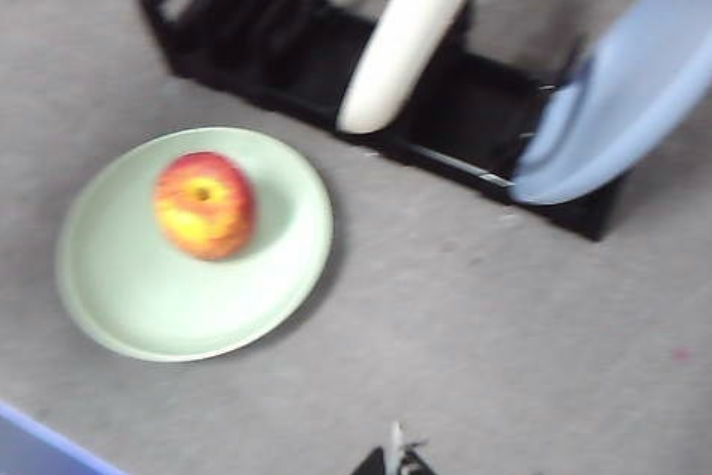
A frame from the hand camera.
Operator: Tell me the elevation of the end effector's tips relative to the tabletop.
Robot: 31.8cm
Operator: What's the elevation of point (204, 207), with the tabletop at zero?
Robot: 6.7cm
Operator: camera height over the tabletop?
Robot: 45.1cm
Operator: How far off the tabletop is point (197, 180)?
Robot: 7.1cm
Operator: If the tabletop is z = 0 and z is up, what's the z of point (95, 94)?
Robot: 0.0cm
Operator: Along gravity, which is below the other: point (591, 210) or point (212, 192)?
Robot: point (591, 210)
